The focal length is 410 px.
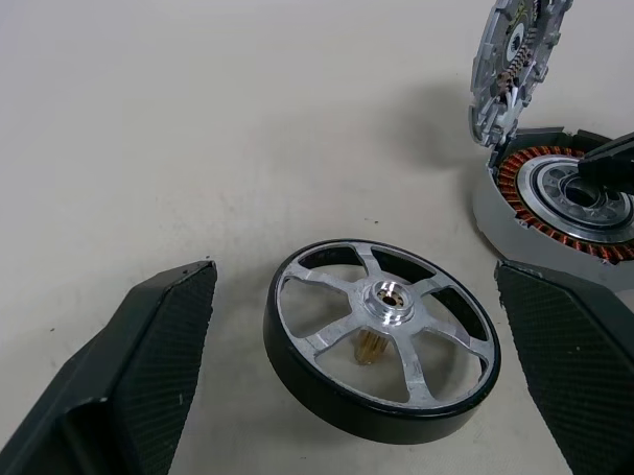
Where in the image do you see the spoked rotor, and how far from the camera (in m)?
(389, 294), 0.147 m

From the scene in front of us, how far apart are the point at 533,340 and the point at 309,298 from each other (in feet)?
0.33

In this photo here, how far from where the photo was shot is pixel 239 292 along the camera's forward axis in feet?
0.57

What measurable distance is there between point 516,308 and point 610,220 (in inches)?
4.97

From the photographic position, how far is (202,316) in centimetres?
9.2

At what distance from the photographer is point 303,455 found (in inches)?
5.29

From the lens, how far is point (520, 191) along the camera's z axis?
0.20 meters

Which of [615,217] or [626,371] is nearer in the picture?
[626,371]

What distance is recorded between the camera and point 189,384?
0.266 ft

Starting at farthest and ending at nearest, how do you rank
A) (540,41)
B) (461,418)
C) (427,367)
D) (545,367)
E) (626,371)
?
(540,41), (427,367), (461,418), (545,367), (626,371)

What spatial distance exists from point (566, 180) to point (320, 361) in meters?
0.15

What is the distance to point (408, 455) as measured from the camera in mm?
135

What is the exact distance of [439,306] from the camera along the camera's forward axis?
16.4 cm

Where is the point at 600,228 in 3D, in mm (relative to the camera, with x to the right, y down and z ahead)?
(126, -4, 180)

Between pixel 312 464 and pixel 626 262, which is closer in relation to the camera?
pixel 312 464

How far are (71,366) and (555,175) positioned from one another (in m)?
0.21

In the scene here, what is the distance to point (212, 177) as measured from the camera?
0.22m

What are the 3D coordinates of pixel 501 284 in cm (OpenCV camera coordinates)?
(4.5, 1.2, 10.1)
